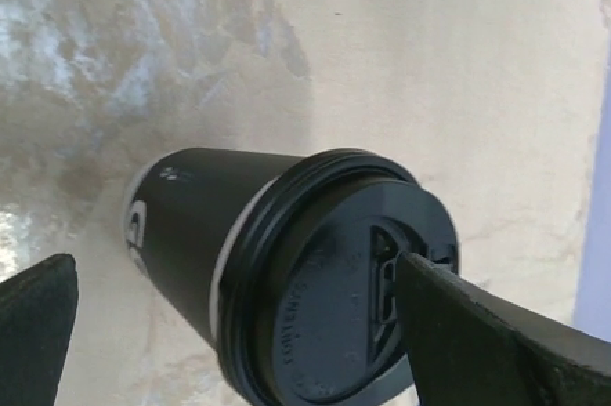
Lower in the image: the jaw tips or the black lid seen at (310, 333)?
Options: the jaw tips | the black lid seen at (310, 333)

the black lid seen at (310, 333)

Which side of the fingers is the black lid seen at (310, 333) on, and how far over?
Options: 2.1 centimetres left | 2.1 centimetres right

2.1 centimetres right

